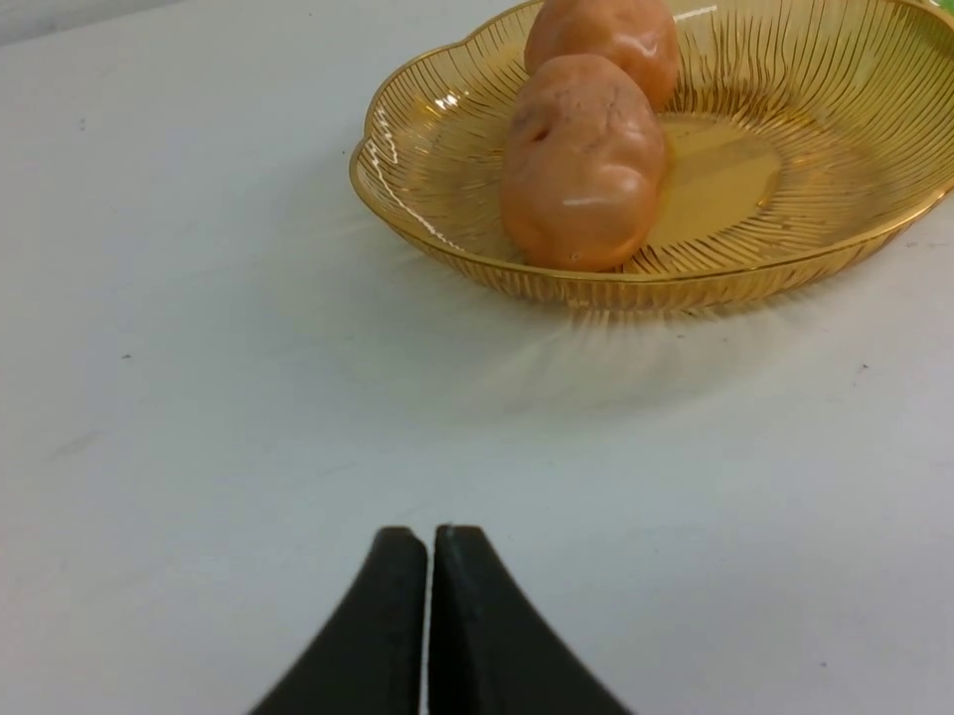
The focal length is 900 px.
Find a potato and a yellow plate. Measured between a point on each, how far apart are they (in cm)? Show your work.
Potato: pixel (583, 170), depth ≈ 30.0 cm
Yellow plate: pixel (835, 117), depth ≈ 38.1 cm
Gap in the image plane ≈ 12.8 cm
Depth gap = 38.1 - 30.0 = 8.1 cm
Distance = √(gap in the image plane² + depth gap²) = √(12.8² + 8.1²) = 15.1 cm
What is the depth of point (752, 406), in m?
0.298
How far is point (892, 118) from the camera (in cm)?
35.8
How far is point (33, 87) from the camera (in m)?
0.605
